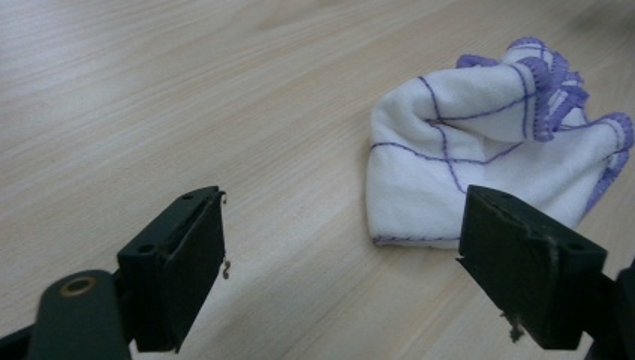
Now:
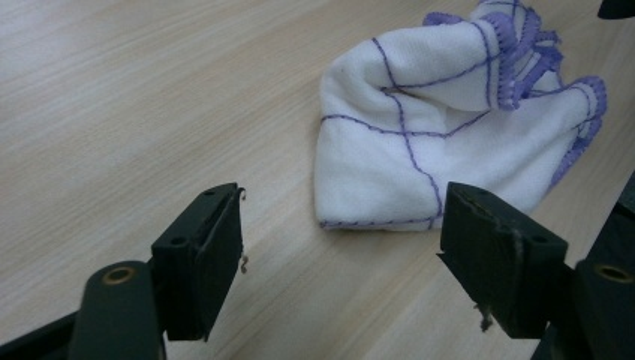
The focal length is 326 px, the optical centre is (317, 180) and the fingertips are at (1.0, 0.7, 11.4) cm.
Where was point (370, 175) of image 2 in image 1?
[421, 196]
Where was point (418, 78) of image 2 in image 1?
[462, 112]
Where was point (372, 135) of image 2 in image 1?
[419, 161]
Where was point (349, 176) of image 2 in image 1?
[401, 196]
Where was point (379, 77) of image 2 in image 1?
[426, 110]
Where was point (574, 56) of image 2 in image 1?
[598, 94]
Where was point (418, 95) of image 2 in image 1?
[460, 126]
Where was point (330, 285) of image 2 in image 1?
[383, 296]
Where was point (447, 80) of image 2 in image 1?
[488, 114]
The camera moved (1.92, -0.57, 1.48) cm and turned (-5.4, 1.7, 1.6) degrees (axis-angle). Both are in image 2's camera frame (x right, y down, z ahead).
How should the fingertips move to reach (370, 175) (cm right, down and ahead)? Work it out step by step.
In image 1: (421, 196)
Lens distortion: small
With the camera's turn undone = (421, 196) rotated by (5.4, -1.7, -1.6) degrees = (410, 162)
Parallax in x = 410 − 370 = 40 px
Pixels from centre = 410 − 317 = 93 px
Depth = (focal length × move right − pixels from centre × move ahead) ÷ parallax = (326 × 1.92 − 93 × 1.48) ÷ 40 = (625.92 − 137.64) ÷ 40 = 488.28 ÷ 40 = 12.2 cm
Right of the camera = (x − centre x) × depth ÷ focal length = (370 − 317) × 12.2 ÷ 326 = 2.0 cm
Down from the camera = (y − centre y) × depth ÷ focal length = (175 − 180) × 12.2 ÷ 326 = -0.2 cm
Offset = (right, down, depth) − fingertips = (2.0, -0.2, 12.2) − (1.0, 0.7, 11.4) = (1.0, -0.9, 0.8) cm
Would closing now pinch that exact spot? maybe
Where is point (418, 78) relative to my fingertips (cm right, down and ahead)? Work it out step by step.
In image 1: (462, 112)
Lens distortion: small
With the camera's turn undone = (462, 112) rotated by (5.4, -1.7, -1.6) degrees = (452, 76)
Parallax in x = 452 − 418 = 34 px
Pixels from centre = 452 − 317 = 135 px
Depth = (focal length × move right − pixels from centre × move ahead) ÷ parallax = (326 × 1.92 − 135 × 1.48) ÷ 34 = (625.92 − 199.8) ÷ 34 = 426.12 ÷ 34 = 12.5 cm
Right of the camera = (x − centre x) × depth ÷ focal length = (418 − 317) × 12.5 ÷ 326 = 3.9 cm
Down from the camera = (y − centre y) × depth ÷ focal length = (78 − 180) × 12.5 ÷ 326 = -3.9 cm
Offset = (right, down, depth) − fingertips = (3.9, -3.9, 12.5) − (1.0, 0.7, 11.4) = (2.9, -4.6, 1.1) cm
Would closing now pinch that exact spot? no
